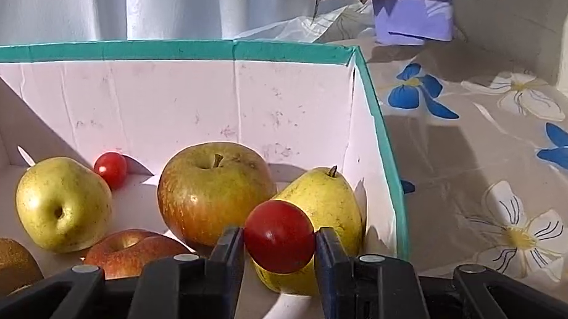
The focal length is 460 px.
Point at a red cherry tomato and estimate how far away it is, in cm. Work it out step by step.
Position in the image: (279, 236)
Endpoints: (262, 203), (296, 271)
Size in the image = √((296 - 262)² + (271 - 203)²) = 76 px
Actual size ≈ 2.4 cm
Distance from the camera = focal length · actual size / size in the image = 460 · 2.4 / 76 = 14.5 cm
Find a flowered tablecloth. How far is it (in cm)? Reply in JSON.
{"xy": [486, 157], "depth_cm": 36.0}
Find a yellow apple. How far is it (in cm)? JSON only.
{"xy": [62, 204], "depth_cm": 24.4}
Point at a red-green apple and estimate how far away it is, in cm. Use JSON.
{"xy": [213, 192], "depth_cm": 24.6}
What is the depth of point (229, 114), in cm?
31.3
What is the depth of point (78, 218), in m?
0.246
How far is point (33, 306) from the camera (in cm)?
7.3
